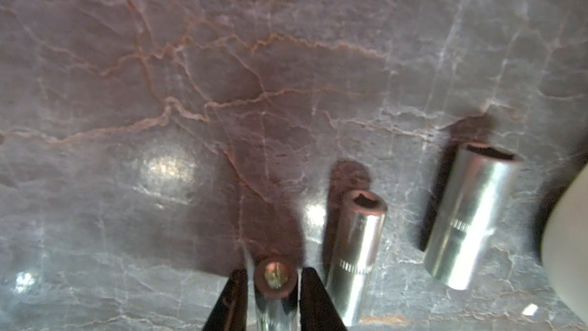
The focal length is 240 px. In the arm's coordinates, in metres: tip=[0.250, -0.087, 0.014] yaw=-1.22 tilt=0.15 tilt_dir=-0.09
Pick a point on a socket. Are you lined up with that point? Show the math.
Socket: pixel (274, 303)
Going straight down, the gripper lands at: (274, 280)
Offset right in the picture ≈ -0.001 m
Offset up in the picture ≈ 0.001 m
Picture right, in the arm's axes = (cos(yaw), sin(yaw)) = (cos(-1.22), sin(-1.22)) = (0.344, -0.939)
Picture up, in the arm's axes = (-sin(yaw), cos(yaw)) = (0.939, 0.344)
Move = offset right × picture right + offset up × picture up = -0.001 × (0.344, -0.939) + 0.001 × (0.939, 0.344) = (0.001, 0.001) m
New position = tip + move = (0.250, -0.087) + (0.001, 0.001) = (0.251, -0.086) m
Distance to move = √(0.001² + 0.001²) = 0.001 m
Lined up (within 0.02 m)? 0.001 < 0.02, so yes
